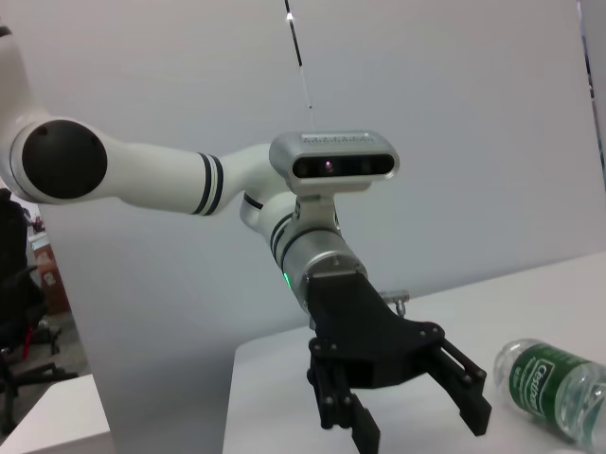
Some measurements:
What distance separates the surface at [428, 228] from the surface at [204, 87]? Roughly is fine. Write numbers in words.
three hundred ninety-seven millimetres
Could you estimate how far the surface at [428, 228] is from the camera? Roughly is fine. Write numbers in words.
eight hundred eighty-six millimetres
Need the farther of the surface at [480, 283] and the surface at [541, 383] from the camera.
the surface at [480, 283]
